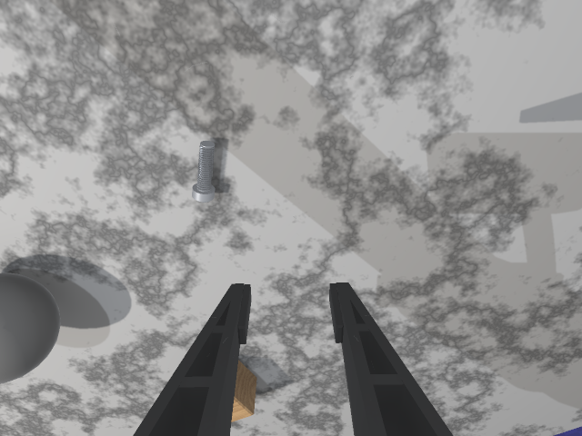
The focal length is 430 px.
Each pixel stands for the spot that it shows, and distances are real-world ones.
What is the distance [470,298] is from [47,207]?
10.94 inches

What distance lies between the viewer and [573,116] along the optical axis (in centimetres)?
22.1

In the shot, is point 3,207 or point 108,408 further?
point 108,408

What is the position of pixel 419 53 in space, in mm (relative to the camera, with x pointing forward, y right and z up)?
(204, 61, 78)

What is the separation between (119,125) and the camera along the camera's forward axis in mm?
225

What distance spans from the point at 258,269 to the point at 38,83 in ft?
0.525

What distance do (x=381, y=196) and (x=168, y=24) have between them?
14.3cm

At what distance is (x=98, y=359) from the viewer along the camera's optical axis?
0.334 metres

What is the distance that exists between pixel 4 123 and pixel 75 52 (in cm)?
5.9

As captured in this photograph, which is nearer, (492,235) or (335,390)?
(492,235)

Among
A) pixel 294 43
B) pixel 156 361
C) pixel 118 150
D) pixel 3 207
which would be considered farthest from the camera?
pixel 156 361

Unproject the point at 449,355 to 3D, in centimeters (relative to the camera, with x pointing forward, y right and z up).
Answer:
(33.0, 12.2, -10.6)

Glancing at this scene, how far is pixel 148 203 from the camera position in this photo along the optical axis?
253 millimetres

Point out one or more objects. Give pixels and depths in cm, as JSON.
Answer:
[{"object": "bolt", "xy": [205, 173], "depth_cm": 23.1}]

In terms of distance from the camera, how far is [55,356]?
0.333 meters

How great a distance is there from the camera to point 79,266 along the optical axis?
0.280 metres

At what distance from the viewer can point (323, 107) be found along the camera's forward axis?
219 millimetres

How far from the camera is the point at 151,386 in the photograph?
0.354m
